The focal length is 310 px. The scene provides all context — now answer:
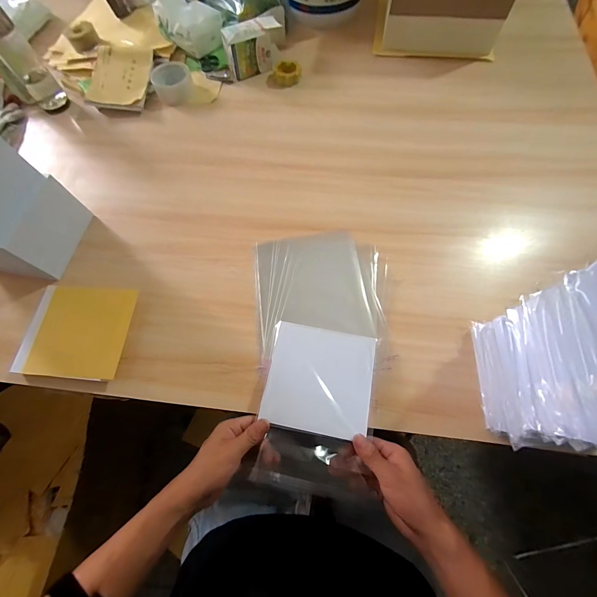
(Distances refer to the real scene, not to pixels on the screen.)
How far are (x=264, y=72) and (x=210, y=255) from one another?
1.690 feet

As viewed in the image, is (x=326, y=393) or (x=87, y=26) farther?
(x=87, y=26)

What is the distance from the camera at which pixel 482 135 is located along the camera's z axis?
0.693 meters

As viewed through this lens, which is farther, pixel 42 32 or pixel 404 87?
pixel 42 32

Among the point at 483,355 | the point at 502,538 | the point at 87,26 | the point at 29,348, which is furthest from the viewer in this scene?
the point at 502,538

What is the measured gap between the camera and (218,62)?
2.572 feet

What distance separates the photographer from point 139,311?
1.700 ft

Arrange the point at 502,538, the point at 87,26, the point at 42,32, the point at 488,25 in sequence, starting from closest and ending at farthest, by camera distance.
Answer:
the point at 488,25 → the point at 87,26 → the point at 42,32 → the point at 502,538

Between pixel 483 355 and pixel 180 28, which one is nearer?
pixel 483 355

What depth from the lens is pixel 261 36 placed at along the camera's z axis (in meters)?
0.710

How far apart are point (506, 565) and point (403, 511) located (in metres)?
1.067

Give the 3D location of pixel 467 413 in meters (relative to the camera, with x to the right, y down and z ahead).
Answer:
(0.241, 0.165, 0.441)

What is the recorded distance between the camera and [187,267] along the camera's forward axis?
58.2 cm

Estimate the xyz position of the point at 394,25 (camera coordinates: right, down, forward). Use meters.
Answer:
(0.232, -0.662, 0.749)

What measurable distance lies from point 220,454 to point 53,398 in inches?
37.14

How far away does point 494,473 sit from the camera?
3.760 feet

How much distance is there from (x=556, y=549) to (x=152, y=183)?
5.424 feet

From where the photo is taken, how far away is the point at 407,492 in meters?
0.369

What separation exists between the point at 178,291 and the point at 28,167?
304mm

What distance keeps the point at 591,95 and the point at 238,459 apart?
1042 mm

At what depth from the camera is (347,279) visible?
0.542 metres

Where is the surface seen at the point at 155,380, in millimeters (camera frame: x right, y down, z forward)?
(-225, 129, 488)

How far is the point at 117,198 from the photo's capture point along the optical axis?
2.091 feet
